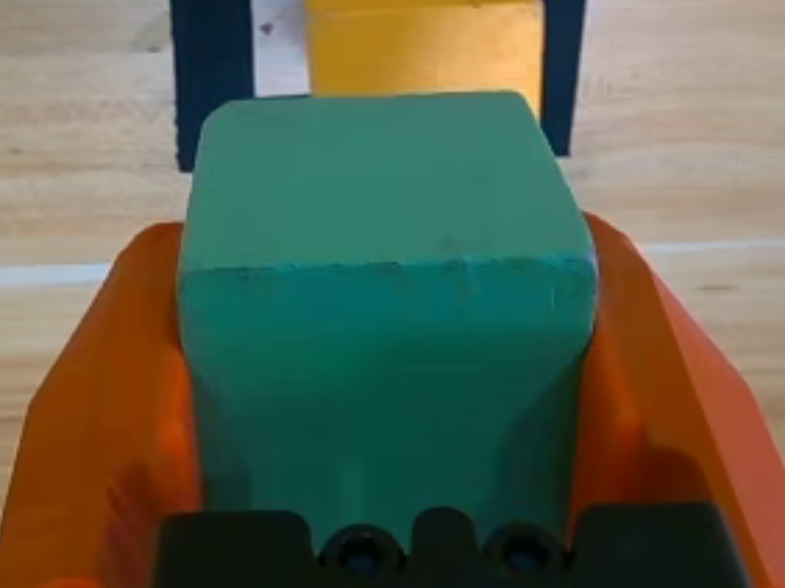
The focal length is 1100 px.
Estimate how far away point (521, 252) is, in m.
0.111
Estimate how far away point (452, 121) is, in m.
0.131
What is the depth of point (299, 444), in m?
0.120
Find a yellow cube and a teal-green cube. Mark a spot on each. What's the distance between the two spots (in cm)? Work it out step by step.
Yellow cube: pixel (443, 18), depth ≈ 18.6 cm
Teal-green cube: pixel (388, 254), depth ≈ 11.1 cm
Offset in the image plane ≈ 3.9 cm
Depth offset = 18.6 - 11.1 = 7.5 cm
Total distance = √(offset in the image plane² + depth offset²) = √(3.9² + 7.5²) = 8.5 cm
